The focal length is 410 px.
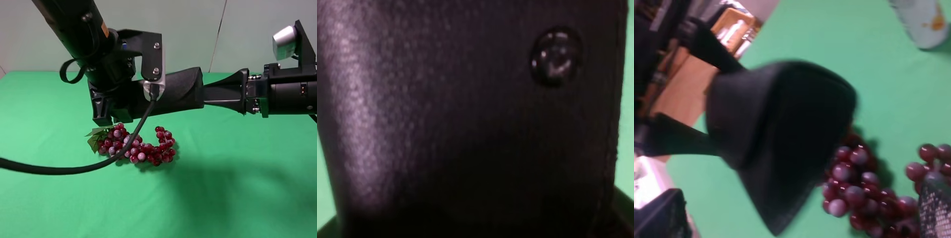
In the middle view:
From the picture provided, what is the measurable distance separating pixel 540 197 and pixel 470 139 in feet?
0.056

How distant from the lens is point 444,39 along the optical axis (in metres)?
0.068

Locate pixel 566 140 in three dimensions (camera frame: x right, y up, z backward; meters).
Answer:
(0.016, -0.004, -0.075)

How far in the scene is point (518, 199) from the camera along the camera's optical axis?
0.252 ft

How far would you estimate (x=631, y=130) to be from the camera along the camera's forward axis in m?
0.286

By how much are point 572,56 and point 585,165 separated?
0.020 metres

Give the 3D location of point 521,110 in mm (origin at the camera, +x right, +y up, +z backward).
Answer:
(8, 2, -73)

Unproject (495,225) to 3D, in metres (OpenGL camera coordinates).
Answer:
(0.004, -0.020, -0.078)

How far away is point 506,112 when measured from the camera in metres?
0.073

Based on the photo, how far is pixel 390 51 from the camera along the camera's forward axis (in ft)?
0.223

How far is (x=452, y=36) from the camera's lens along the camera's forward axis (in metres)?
0.068

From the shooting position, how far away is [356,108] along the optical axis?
0.070 m

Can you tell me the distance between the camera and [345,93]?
7.0 centimetres

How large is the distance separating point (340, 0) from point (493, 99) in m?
0.030

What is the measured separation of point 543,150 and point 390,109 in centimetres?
2.8

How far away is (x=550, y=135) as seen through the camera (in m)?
0.074
